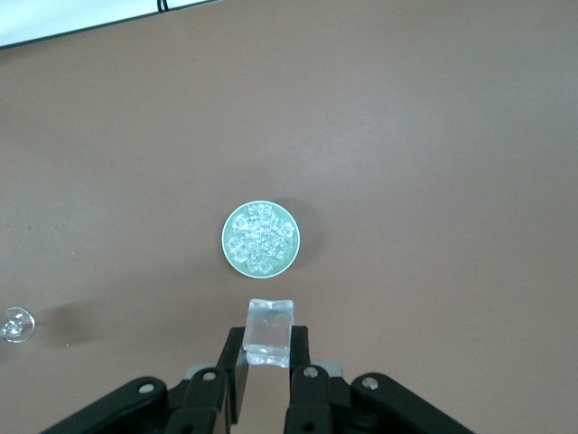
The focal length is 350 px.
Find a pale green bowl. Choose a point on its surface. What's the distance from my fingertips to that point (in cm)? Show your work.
Where the fingertips would meet: at (268, 345), depth ≈ 16.4 cm
Pale green bowl: at (226, 237), depth ≈ 60.9 cm
Forward = object depth - fingertip depth = 60.9 - 16.4 = 44.5 cm
Right of the fingertips ≈ -10.2 cm
Down from the fingertips ≈ -2.7 cm
Distance = sqrt(forward^2 + right^2 + down^2) = sqrt(44.5^2 + (-10.2)^2 + (-2.7)^2) = 45.7 cm
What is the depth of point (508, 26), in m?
0.623
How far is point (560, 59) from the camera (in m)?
0.626
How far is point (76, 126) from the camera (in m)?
0.642
